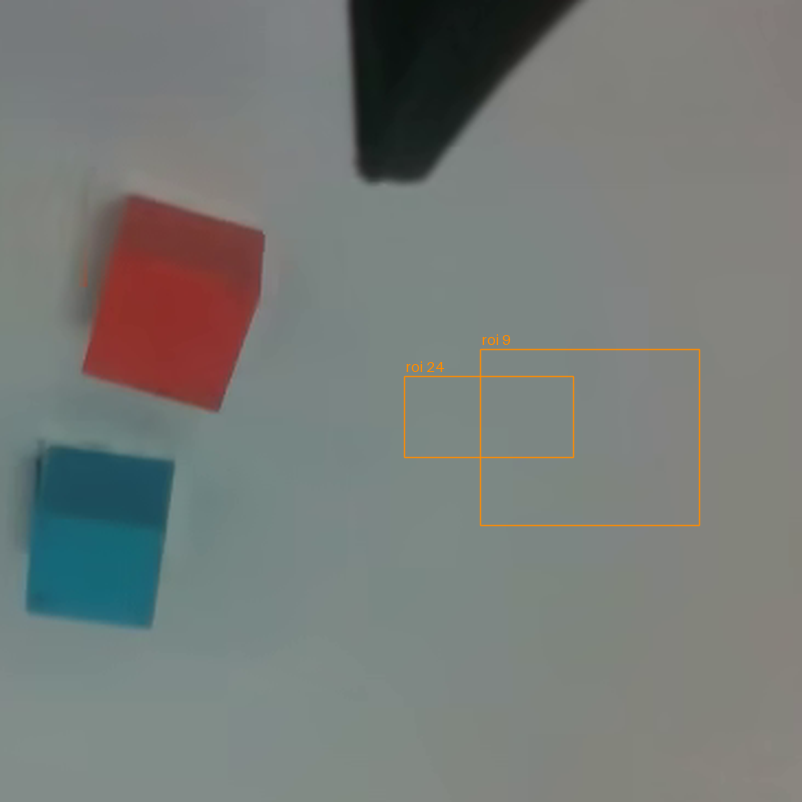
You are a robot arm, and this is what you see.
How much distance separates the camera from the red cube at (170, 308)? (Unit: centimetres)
35.8

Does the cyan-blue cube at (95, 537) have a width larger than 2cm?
yes

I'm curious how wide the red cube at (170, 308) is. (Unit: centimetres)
4.1

